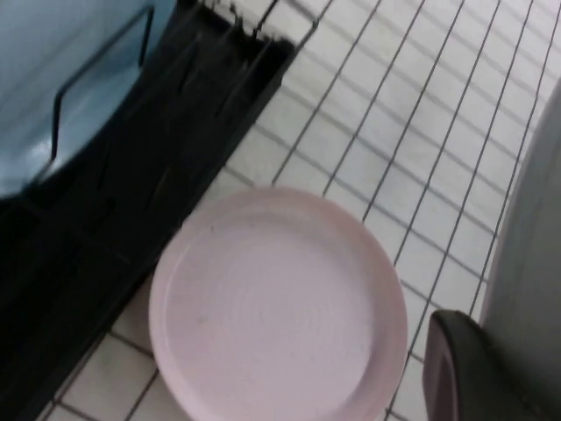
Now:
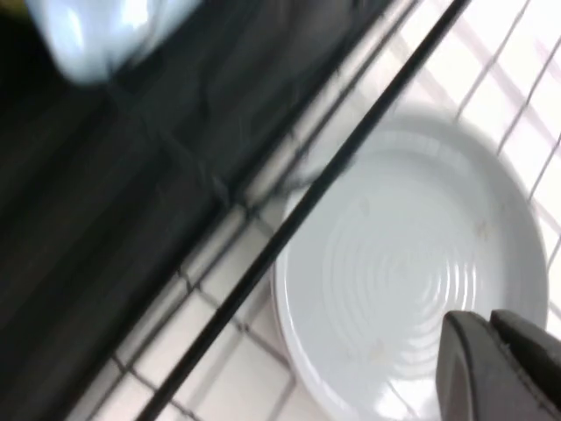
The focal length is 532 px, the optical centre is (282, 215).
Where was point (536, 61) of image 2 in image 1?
[395, 129]
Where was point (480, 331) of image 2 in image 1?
on the gripper
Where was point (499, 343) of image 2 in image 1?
on the gripper
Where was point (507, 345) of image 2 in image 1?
on the gripper
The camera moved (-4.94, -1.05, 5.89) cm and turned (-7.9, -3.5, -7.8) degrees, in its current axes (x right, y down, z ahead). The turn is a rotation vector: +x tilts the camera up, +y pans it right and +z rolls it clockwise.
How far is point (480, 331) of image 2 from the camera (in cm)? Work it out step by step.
Match in image 1: it moves with the camera, so can't triangulate
Estimated depth ≈ 10.1 cm
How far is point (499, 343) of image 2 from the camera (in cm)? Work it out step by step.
Match in image 1: it moves with the camera, so can't triangulate
Estimated depth ≈ 9.7 cm
